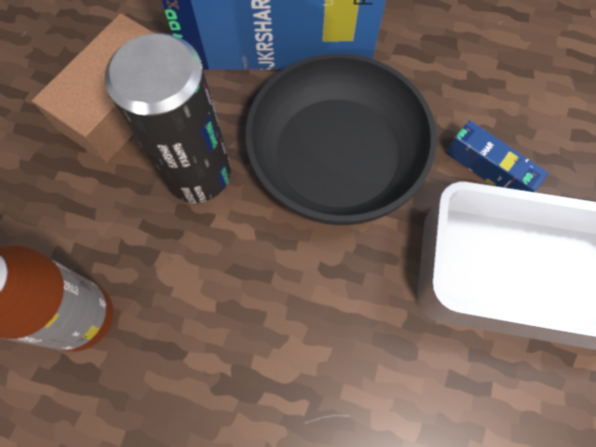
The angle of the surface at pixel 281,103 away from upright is 42°.
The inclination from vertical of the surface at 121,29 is 90°.
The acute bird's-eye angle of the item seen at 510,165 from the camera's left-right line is 40°.
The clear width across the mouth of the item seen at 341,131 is 5.3 inches.
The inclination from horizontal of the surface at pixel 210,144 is 90°.
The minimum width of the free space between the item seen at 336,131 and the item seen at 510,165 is 0.6 inches.
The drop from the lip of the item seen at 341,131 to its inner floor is 1.2 inches.
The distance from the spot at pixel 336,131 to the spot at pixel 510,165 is 5.4 inches.
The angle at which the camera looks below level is 70°.
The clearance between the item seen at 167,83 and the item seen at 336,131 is 0.6 inches.
